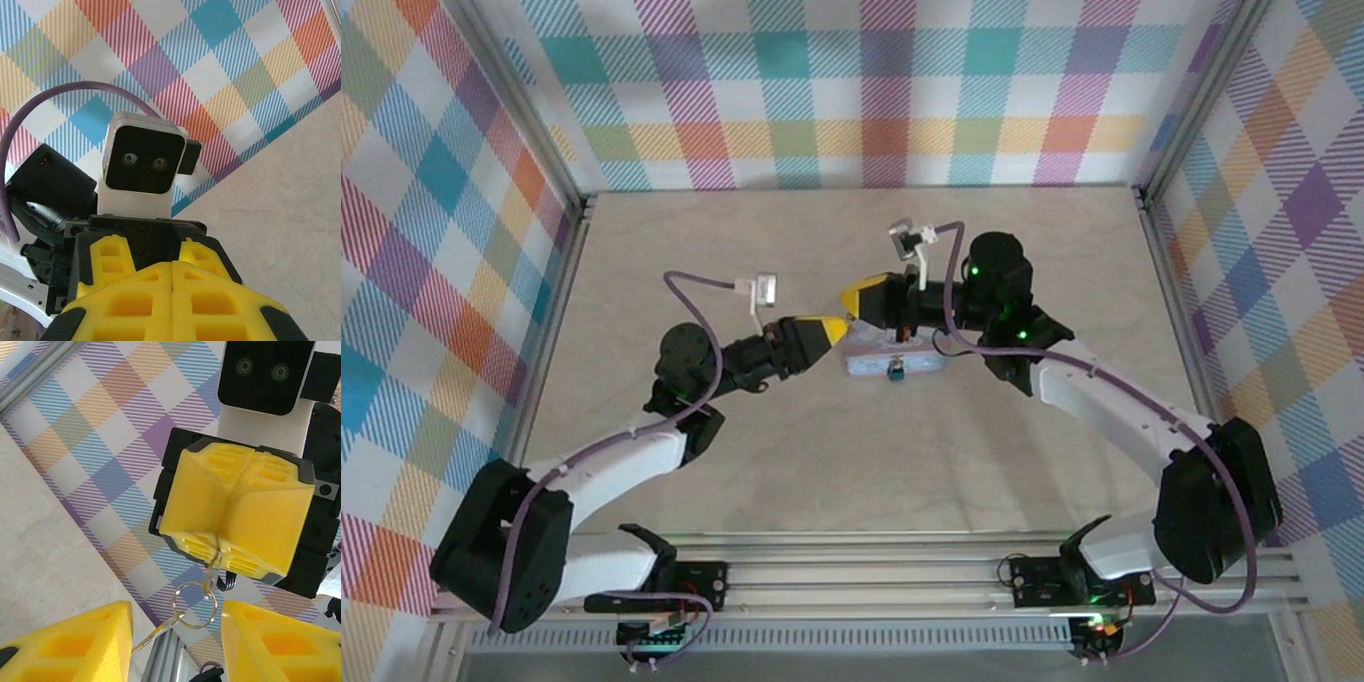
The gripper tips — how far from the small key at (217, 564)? That's about 2.2 centimetres.
